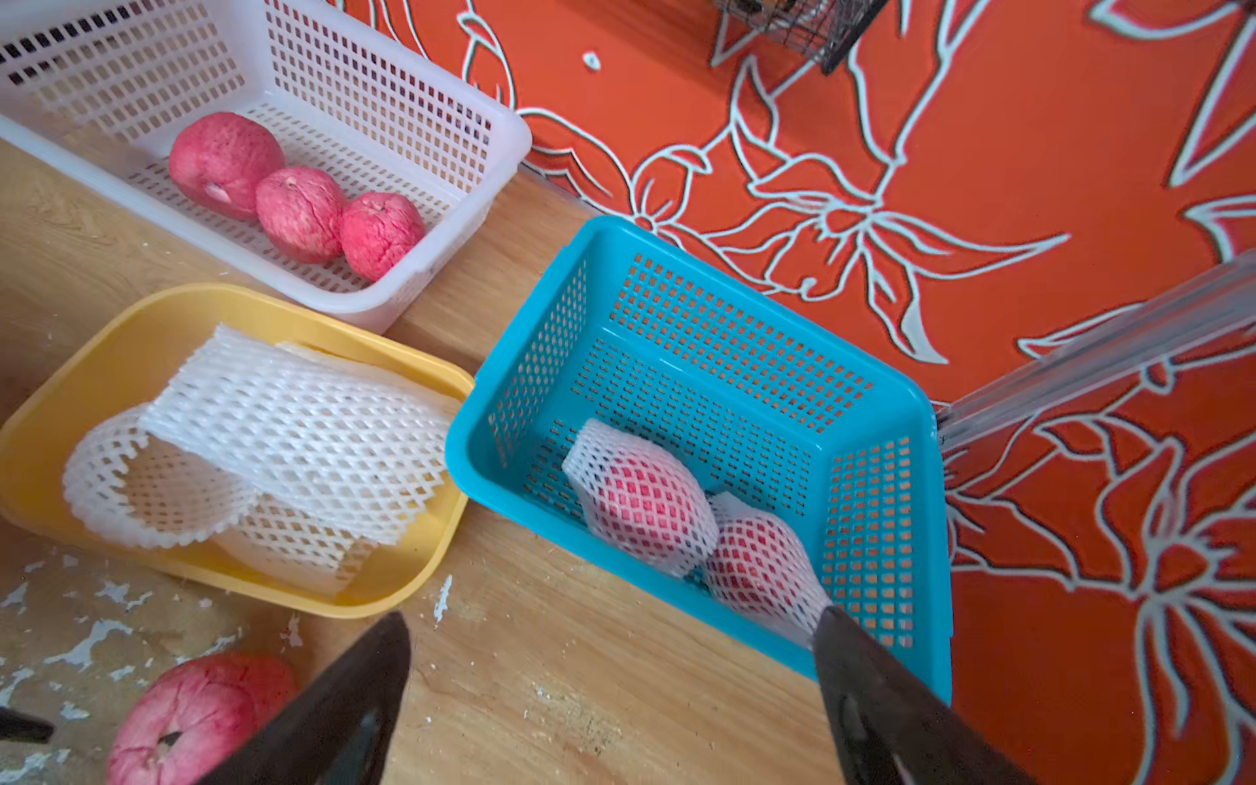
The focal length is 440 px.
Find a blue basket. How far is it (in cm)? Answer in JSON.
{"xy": [638, 341], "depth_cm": 46.0}
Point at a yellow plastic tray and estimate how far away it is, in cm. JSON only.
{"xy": [115, 374], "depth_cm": 28.5}
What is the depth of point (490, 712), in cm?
29.3
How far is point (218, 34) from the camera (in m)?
0.44
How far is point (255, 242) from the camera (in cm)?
40.0
